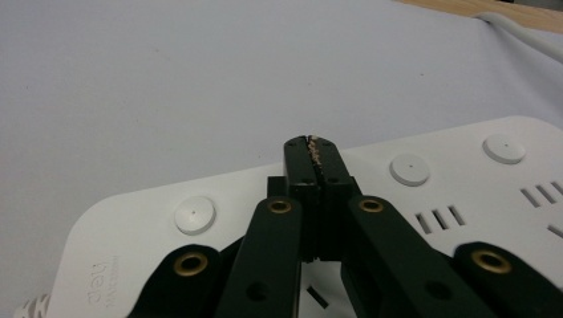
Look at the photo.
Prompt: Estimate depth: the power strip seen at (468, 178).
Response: roughly 11.1cm

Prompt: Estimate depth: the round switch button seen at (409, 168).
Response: roughly 11.3cm

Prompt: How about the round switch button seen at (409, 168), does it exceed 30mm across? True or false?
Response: false

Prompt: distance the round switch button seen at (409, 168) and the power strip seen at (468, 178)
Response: roughly 2.3cm

